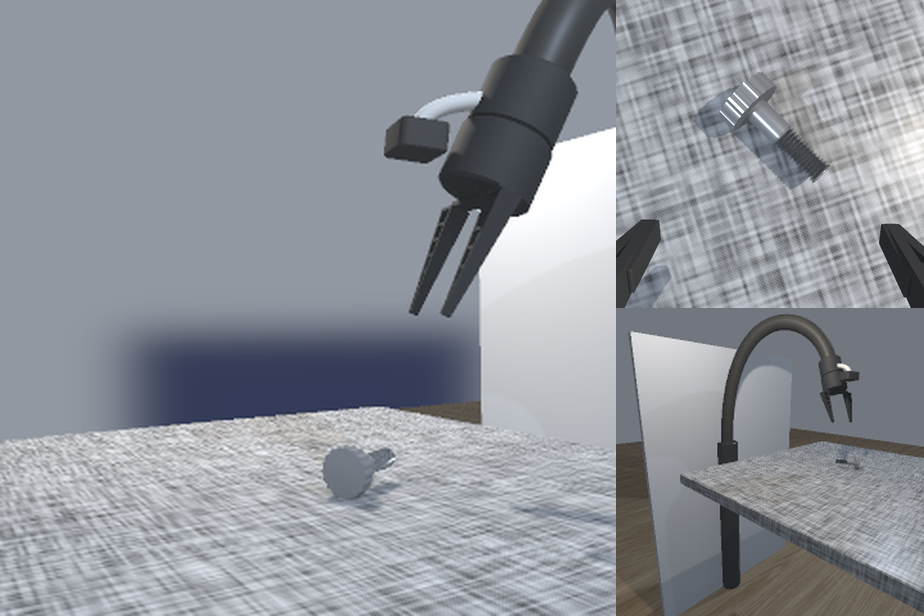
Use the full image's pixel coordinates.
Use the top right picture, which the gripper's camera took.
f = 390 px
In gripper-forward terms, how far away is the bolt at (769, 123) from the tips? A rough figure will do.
12 centimetres

